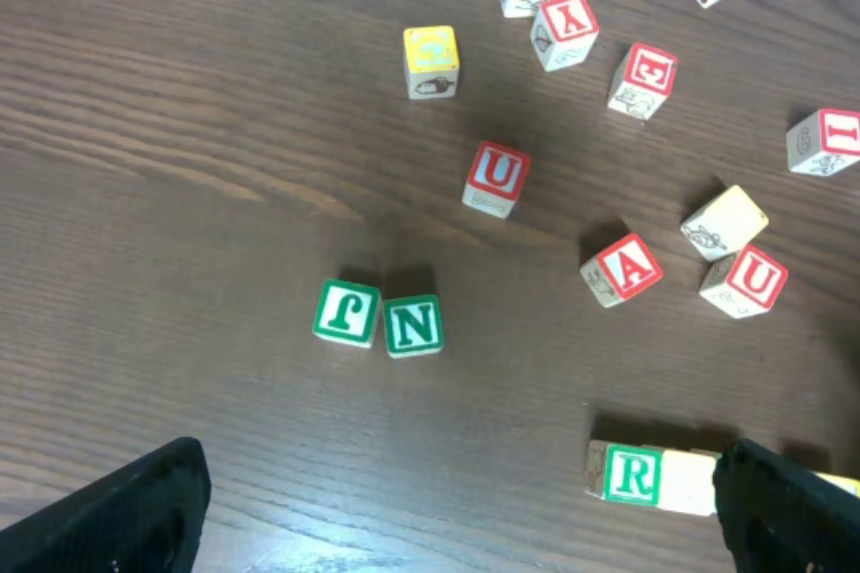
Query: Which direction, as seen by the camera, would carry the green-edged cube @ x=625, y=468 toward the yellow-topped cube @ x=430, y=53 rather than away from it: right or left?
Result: left
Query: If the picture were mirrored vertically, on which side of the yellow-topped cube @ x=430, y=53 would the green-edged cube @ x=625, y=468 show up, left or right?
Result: right
